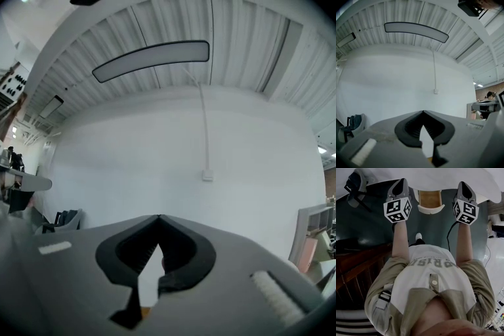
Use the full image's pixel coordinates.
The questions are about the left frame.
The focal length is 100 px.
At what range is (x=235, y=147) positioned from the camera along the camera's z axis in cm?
81.0

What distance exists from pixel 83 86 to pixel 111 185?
1694 millimetres

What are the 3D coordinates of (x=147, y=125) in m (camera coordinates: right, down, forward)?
(-0.224, -0.468, 1.021)

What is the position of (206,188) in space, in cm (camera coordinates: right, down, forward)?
(31.0, 16.6, 76.7)

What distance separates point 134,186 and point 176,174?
0.392 m

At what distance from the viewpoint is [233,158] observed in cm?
78.9

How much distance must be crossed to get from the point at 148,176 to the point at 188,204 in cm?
41.7

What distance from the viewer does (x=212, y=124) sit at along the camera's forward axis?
901 mm

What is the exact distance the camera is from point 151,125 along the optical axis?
3.317 ft

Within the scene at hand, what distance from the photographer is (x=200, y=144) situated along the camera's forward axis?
869 mm

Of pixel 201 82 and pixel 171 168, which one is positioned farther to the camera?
pixel 201 82

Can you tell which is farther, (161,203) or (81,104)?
(81,104)

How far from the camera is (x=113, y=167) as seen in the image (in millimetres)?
956

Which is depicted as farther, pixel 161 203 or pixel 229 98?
pixel 229 98

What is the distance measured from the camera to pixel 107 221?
2.682 feet

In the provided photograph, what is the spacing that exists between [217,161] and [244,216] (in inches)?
20.18

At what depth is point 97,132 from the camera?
1153mm

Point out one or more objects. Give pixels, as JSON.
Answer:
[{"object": "chair", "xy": [65, 219]}]
